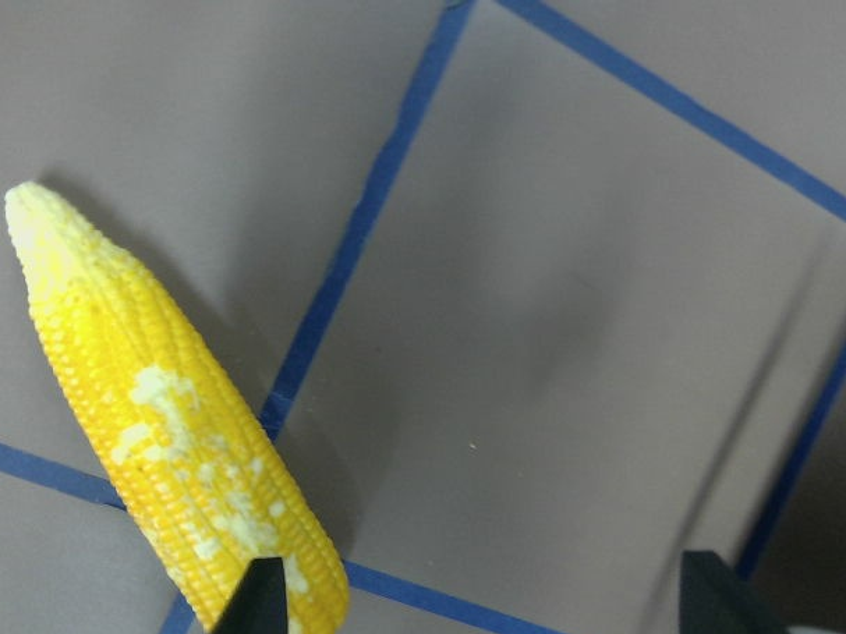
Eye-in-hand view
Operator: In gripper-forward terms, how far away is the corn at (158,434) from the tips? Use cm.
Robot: 5 cm
